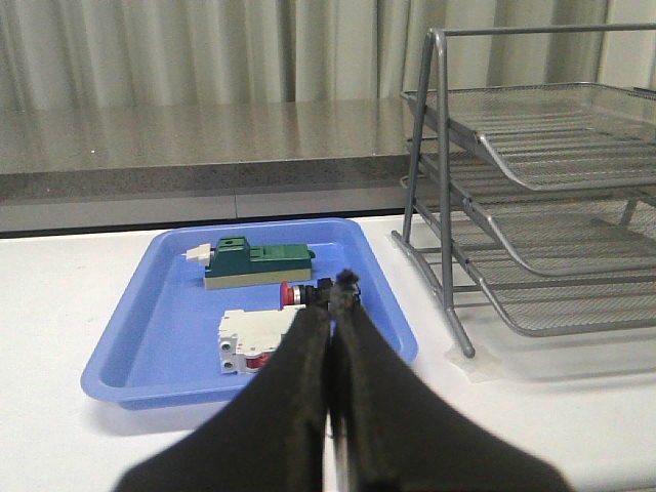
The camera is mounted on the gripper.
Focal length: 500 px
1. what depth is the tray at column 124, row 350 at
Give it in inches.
17.0 in.
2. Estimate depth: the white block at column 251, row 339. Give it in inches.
16.1 in.
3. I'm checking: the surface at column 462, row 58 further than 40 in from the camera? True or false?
True.
